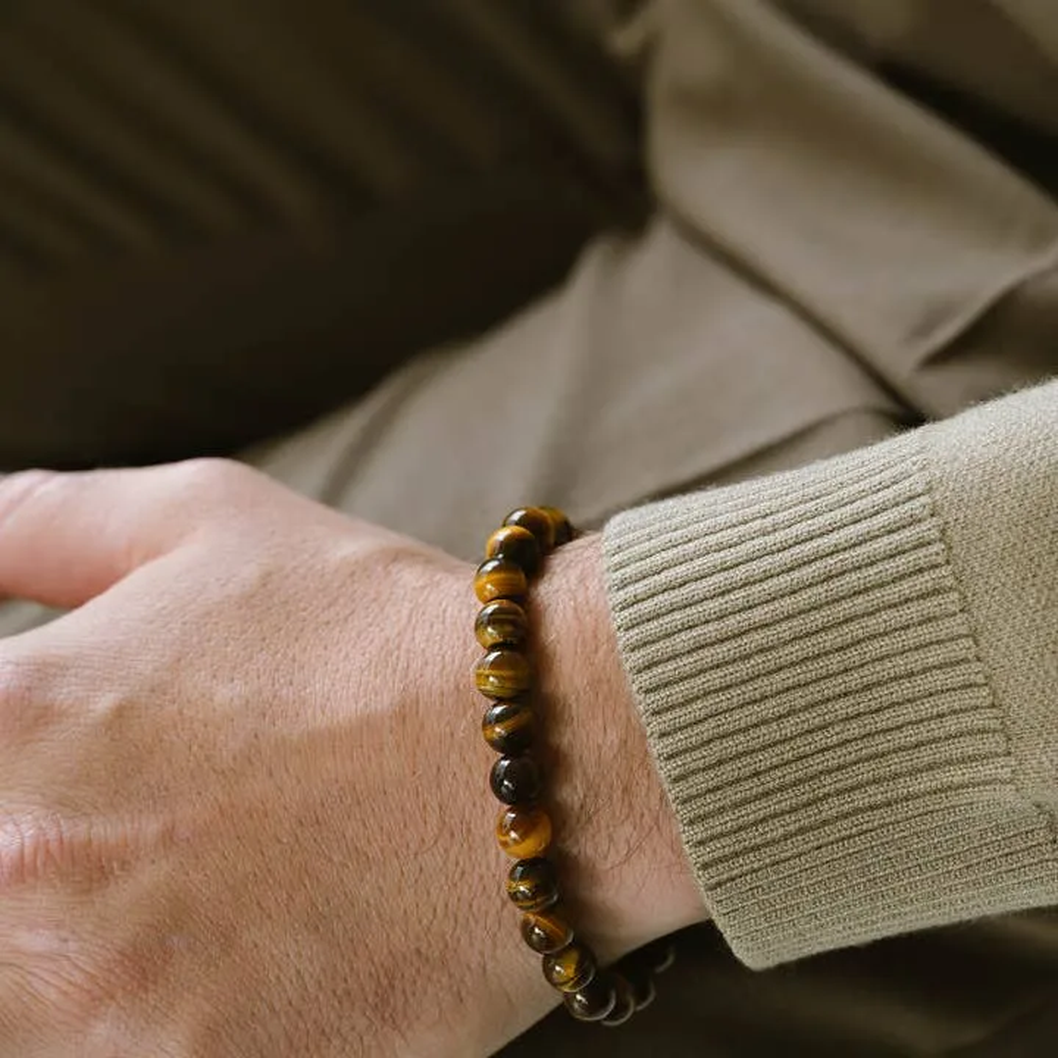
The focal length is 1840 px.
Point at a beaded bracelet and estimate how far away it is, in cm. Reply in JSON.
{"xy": [523, 776], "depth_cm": 27.0}
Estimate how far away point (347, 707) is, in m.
0.285
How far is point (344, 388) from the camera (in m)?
0.396
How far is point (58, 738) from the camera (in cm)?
29.1
